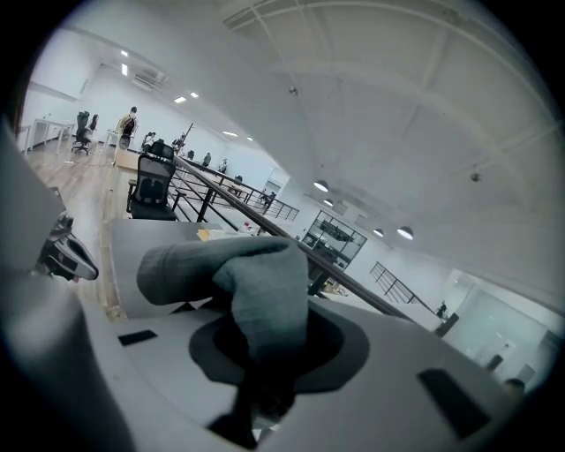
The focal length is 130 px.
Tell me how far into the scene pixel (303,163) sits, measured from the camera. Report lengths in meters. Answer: 4.64
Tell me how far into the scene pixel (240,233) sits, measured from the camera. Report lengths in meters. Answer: 0.70
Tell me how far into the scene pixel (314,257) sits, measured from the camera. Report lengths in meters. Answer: 0.90
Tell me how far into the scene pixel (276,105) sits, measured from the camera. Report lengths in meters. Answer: 2.30
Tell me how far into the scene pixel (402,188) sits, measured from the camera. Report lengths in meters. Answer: 3.10
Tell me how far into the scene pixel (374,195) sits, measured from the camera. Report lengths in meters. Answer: 4.36
